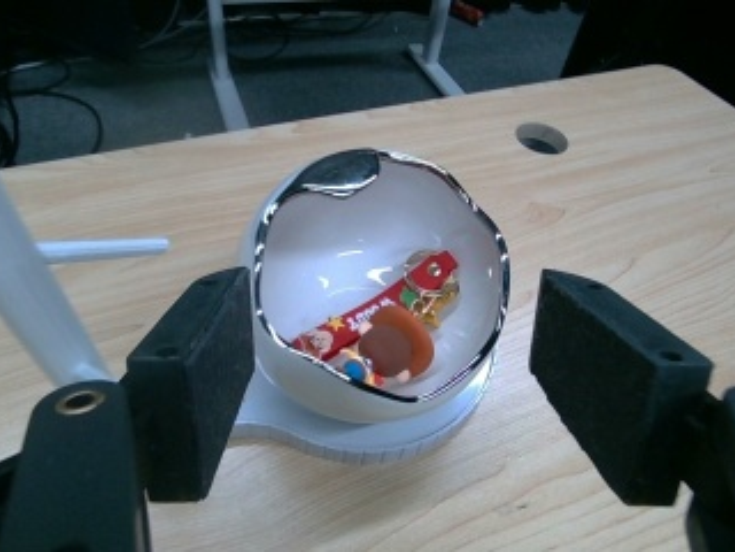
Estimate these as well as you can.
(1) Distance from camera: which is greater, the spot at pixel (x=602, y=67) or the spot at pixel (x=586, y=523)?
Solution: the spot at pixel (x=602, y=67)
(2) Distance from camera: which is greater, the spot at pixel (x=336, y=175) or the spot at pixel (x=184, y=410)?
Solution: the spot at pixel (x=336, y=175)
(3) Distance from camera: which is greater, the spot at pixel (x=198, y=90) or the spot at pixel (x=444, y=132)?
Solution: the spot at pixel (x=198, y=90)
(4) Would you say the spot at pixel (x=24, y=152) sits under 3 metres away from the camera?
Solution: yep
